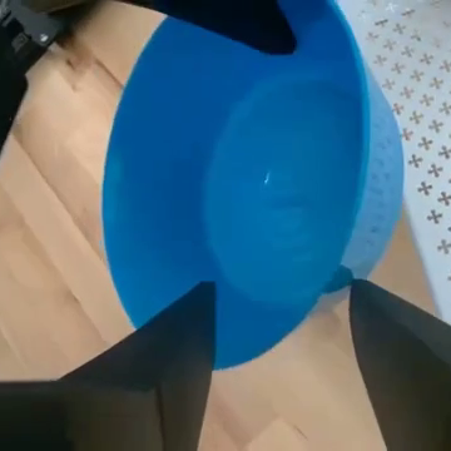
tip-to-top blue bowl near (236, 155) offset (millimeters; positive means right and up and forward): [-16, +24, +79]
